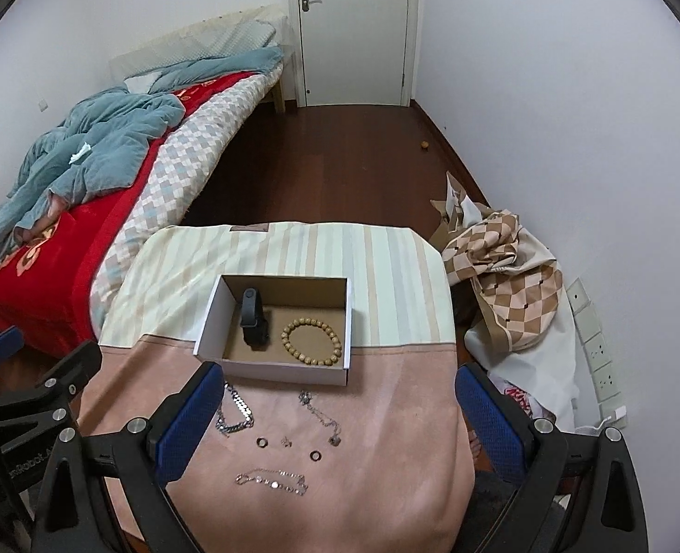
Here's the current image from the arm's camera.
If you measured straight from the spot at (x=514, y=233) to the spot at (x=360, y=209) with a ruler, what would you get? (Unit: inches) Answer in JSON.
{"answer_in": 27}

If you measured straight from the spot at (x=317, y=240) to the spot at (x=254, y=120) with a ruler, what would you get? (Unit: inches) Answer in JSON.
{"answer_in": 76}

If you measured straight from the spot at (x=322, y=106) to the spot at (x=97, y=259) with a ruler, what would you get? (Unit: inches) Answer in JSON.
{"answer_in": 85}

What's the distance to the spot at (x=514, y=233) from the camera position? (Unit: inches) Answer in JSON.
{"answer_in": 28}

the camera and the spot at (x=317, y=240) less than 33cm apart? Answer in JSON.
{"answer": false}

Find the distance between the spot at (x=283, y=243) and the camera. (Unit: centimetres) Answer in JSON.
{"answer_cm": 48}

